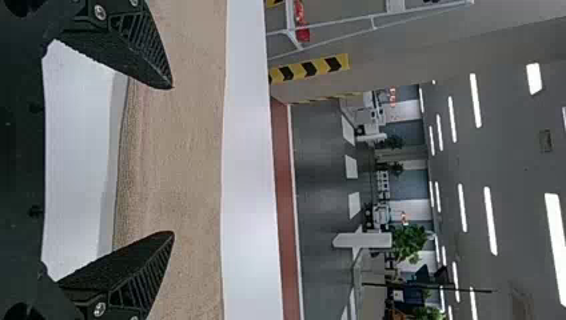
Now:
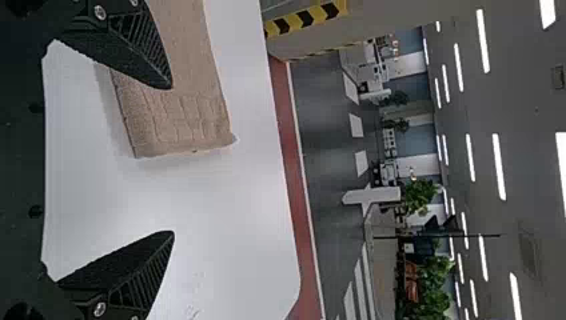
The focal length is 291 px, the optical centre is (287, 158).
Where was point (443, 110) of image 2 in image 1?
[437, 157]
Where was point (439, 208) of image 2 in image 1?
[430, 256]
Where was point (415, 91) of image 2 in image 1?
[410, 136]
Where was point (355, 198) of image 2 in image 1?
[346, 241]
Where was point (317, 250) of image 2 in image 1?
[303, 295]
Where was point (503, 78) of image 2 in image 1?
[495, 135]
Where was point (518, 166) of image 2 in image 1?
[509, 221]
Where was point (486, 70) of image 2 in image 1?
[478, 124]
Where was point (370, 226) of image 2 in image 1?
[359, 270]
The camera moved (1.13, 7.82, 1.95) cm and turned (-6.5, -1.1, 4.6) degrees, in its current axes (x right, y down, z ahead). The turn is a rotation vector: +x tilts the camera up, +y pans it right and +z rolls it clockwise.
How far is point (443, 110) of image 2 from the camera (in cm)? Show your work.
Same point in image 1: (437, 157)
Lens distortion: small
With the camera's turn undone = (437, 157) rotated by (6.5, 1.1, -4.6) degrees = (444, 111)
Parallax in x = 444 - 443 = 1 px, too small to triangulate
Depth by eye ≈ 1015.9 cm
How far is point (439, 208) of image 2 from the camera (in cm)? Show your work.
Same point in image 1: (430, 256)
Lens distortion: small
With the camera's turn undone = (430, 256) rotated by (6.5, 1.1, -4.6) degrees = (439, 210)
Parallax in y = 210 - 208 = 2 px, too small to triangulate
Depth by eye ≈ 1166.3 cm
